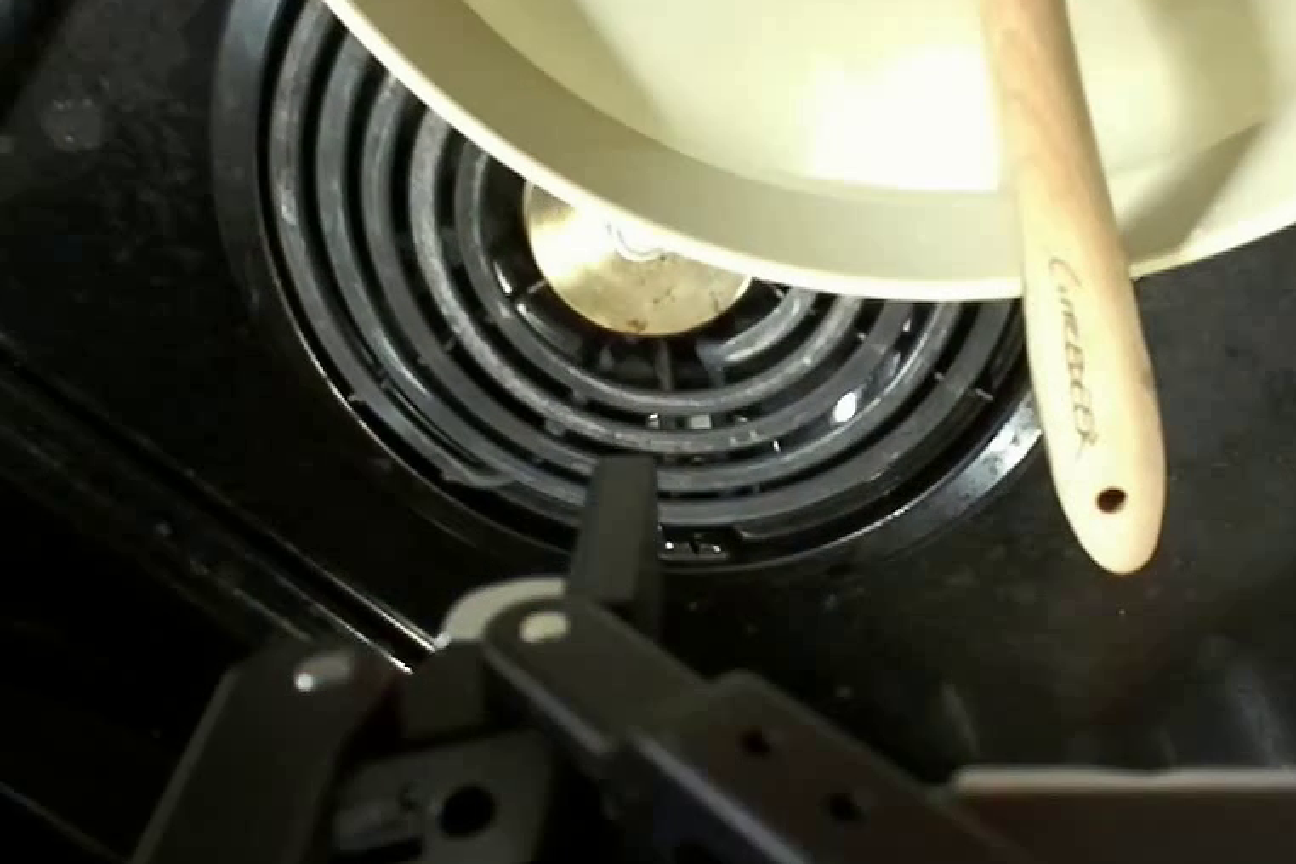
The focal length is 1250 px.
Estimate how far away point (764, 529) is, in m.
0.36
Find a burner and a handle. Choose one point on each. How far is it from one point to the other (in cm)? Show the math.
Burner: pixel (531, 347), depth ≈ 32.7 cm
Handle: pixel (1091, 369), depth ≈ 19.8 cm
Difference in the image plane ≈ 11.4 cm
Depth difference = 32.7 - 19.8 = 12.9 cm
Total distance = √(difference in the image plane² + depth difference²) = √(11.4² + 12.9²) = 17.2 cm
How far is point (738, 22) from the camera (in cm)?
27.6
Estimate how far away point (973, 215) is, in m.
0.27
